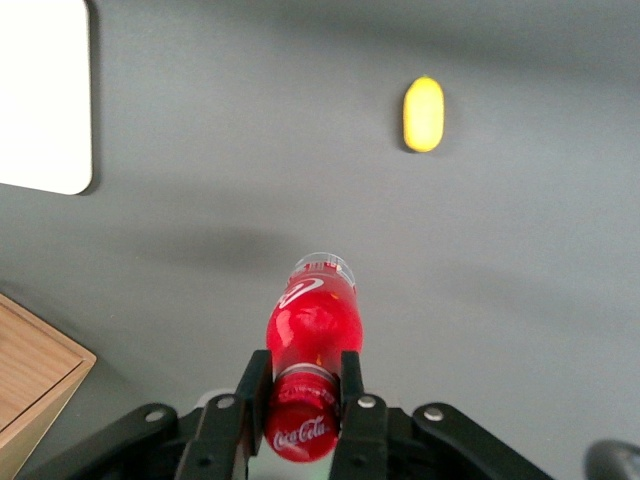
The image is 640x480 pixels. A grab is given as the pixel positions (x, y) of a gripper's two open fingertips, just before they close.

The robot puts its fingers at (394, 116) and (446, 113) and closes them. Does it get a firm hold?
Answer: Yes

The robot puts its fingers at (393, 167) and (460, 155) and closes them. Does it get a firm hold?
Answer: No

